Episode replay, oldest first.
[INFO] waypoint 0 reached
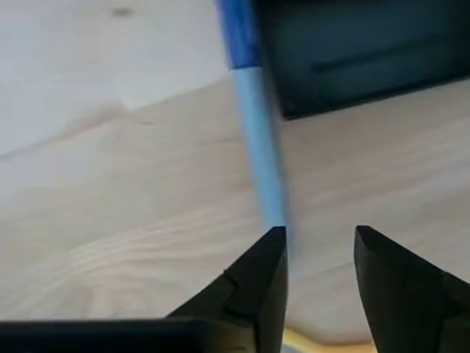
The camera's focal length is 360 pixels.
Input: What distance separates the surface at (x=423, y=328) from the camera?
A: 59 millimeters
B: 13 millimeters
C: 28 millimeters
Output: A: 59 millimeters
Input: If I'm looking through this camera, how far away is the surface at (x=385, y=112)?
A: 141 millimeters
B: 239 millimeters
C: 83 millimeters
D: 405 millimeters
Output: A: 141 millimeters
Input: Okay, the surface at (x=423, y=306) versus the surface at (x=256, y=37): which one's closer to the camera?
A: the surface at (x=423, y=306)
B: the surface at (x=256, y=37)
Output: A: the surface at (x=423, y=306)
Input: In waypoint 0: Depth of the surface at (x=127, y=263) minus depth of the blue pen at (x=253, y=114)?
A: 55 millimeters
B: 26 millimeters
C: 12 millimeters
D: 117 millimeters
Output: B: 26 millimeters
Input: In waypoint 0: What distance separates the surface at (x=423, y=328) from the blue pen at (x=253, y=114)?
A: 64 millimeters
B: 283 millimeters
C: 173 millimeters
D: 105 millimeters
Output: D: 105 millimeters
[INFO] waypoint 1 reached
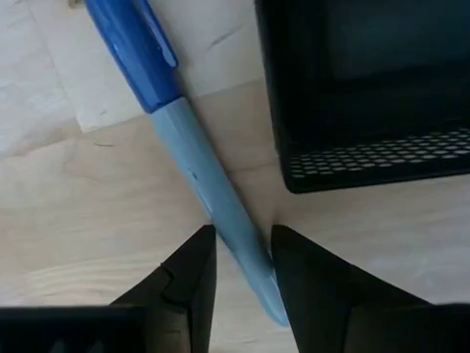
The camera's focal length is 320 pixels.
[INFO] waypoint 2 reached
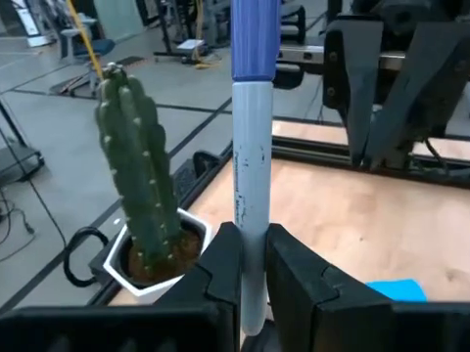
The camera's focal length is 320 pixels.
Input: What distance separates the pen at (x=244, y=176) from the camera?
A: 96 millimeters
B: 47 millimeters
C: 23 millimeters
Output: A: 96 millimeters
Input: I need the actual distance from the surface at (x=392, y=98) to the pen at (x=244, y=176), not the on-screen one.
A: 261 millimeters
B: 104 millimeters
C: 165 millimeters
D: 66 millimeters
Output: B: 104 millimeters
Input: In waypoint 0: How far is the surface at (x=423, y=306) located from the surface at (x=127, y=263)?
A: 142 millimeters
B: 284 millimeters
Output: A: 142 millimeters
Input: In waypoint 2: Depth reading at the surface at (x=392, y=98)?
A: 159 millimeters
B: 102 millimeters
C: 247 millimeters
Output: A: 159 millimeters
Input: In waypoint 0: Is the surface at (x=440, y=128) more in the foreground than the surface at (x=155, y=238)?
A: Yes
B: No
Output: A: Yes
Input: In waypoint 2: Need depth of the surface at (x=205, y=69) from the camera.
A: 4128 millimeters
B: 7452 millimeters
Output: A: 4128 millimeters
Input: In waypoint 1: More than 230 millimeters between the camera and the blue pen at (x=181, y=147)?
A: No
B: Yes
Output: A: No
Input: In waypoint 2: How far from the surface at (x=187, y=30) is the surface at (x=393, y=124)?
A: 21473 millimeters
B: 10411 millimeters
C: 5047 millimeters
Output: C: 5047 millimeters
